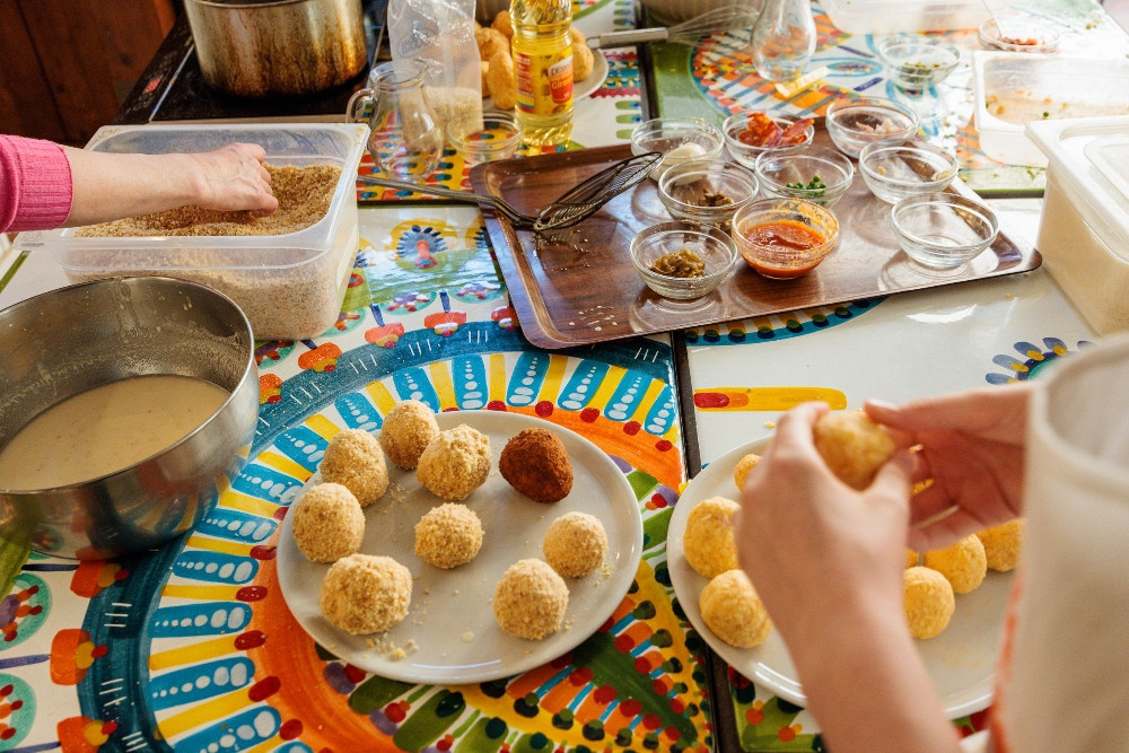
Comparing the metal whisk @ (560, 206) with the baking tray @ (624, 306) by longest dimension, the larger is the baking tray.
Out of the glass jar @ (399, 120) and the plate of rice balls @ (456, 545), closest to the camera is the plate of rice balls.
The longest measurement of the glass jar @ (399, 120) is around 12 centimeters.
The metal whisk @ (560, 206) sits 108 centimeters from the camera.
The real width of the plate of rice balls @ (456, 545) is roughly 24 centimeters.
